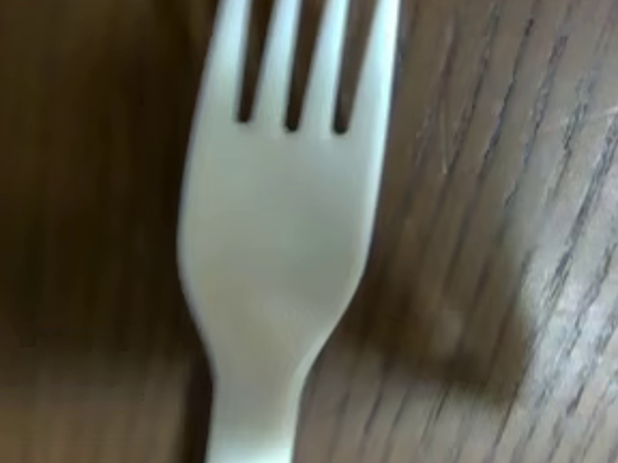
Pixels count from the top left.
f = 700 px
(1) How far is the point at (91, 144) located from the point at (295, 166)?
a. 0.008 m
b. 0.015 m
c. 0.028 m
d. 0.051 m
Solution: c
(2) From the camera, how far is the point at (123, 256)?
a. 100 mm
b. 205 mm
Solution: a
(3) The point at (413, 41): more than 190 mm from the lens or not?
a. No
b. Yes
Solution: a
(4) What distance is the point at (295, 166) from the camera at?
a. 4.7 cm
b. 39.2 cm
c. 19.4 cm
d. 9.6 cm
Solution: d
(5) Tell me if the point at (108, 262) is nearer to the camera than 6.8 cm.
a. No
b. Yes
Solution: a
